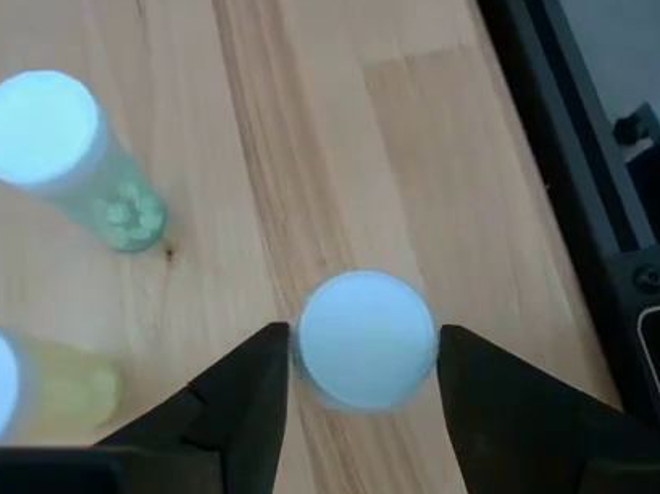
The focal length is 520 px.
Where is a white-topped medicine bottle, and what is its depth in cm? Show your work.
Pixel: (49, 150)
Edge pixels: (51, 201), (104, 112)
Span in the image = sqrt((104 - 51)^2 + (201 - 112)^2) = 104 px
True span: about 2.3 cm
Distance = focal length * true span / span in the image = 520 * 2.3 / 104 = 11.5 cm
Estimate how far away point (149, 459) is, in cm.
4.0
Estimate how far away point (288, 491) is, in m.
0.151
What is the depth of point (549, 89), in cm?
18.4
